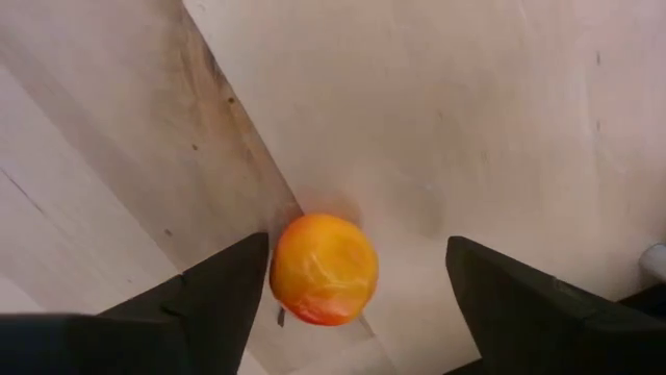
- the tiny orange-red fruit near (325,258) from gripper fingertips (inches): 0.9
